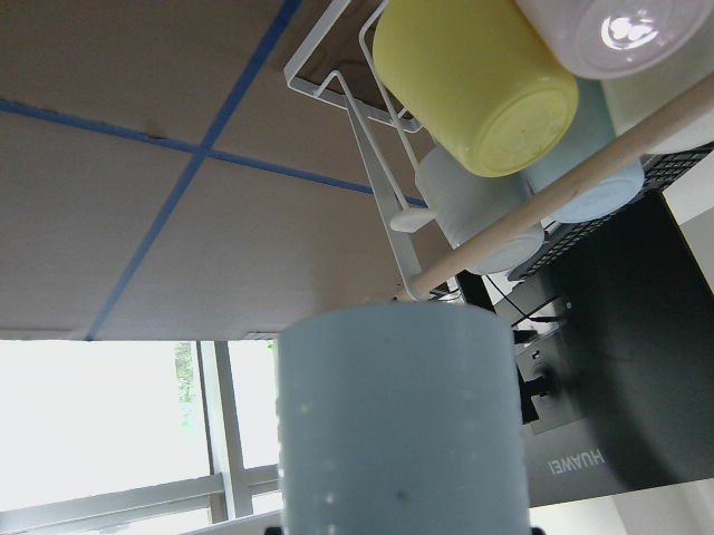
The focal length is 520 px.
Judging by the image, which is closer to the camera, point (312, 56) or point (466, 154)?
point (466, 154)

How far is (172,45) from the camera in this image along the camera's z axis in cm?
32.9

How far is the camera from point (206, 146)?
0.417 m

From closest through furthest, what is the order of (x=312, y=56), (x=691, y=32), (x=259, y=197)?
(x=691, y=32) < (x=312, y=56) < (x=259, y=197)

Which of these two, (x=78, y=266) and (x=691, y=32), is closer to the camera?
(x=691, y=32)

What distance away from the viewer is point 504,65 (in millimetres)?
207

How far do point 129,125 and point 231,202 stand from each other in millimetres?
130

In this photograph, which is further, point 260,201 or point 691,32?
point 260,201

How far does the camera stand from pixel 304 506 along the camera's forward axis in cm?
11.7

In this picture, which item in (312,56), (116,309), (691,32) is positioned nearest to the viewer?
(691,32)

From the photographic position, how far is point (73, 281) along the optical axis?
0.549 m

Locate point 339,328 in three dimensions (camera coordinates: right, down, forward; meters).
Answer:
(-0.004, 0.014, 0.119)

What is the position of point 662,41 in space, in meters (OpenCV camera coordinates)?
(0.114, -0.084, 0.193)

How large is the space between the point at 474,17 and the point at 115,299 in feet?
1.741

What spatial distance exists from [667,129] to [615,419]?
1.763ft

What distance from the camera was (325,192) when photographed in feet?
1.686

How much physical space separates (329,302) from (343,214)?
0.243 m

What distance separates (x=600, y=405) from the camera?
67.7 centimetres

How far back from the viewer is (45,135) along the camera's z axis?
367 millimetres

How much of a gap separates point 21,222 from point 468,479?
1.529 feet

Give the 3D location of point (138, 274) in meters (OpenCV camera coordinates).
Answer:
(-0.242, 0.010, 0.570)

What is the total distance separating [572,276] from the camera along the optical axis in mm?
723

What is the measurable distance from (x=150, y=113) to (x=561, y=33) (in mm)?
292
